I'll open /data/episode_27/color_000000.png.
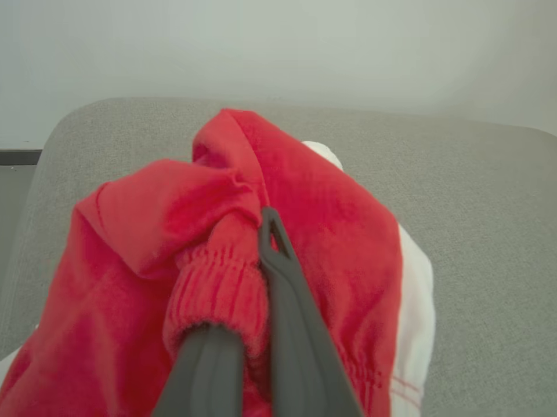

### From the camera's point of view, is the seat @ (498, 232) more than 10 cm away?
Yep.

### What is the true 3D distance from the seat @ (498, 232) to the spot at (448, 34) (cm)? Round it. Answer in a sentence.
It comes to 47 cm.

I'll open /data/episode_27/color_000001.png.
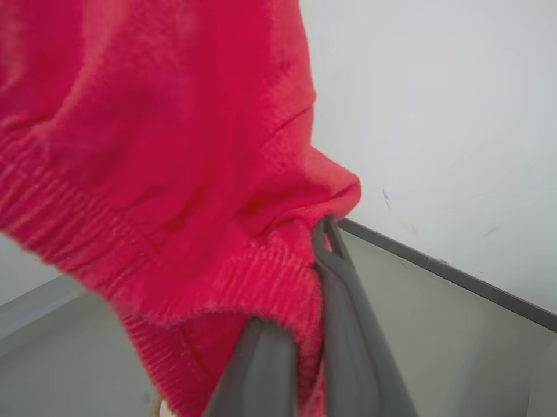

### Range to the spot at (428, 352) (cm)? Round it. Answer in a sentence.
That's 63 cm.

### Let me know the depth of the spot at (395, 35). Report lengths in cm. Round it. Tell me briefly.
Maybe 66 cm.

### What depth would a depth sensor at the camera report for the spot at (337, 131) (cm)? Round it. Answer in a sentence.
The spot at (337, 131) sits about 86 cm away.

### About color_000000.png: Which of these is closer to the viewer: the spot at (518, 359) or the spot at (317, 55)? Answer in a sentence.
It looks like the spot at (518, 359) is nearer.

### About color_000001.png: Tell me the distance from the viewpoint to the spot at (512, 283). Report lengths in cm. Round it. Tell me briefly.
Depth: 68 cm.

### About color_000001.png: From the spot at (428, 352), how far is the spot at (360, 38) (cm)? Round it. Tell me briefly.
About 77 cm.

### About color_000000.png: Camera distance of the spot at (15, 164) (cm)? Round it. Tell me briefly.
62 cm, roughly.

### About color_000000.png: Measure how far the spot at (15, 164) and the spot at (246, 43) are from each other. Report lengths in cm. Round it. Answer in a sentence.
That's roughly 61 cm.

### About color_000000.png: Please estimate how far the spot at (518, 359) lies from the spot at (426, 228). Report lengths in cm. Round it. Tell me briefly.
14 cm or so.

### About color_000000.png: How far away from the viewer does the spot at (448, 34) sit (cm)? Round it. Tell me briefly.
Close to 63 cm.

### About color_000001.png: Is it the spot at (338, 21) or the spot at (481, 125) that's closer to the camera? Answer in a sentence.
The spot at (481, 125) is nearer the lens.

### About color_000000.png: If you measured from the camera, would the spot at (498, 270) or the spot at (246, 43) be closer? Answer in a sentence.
The nearer one is the spot at (498, 270).

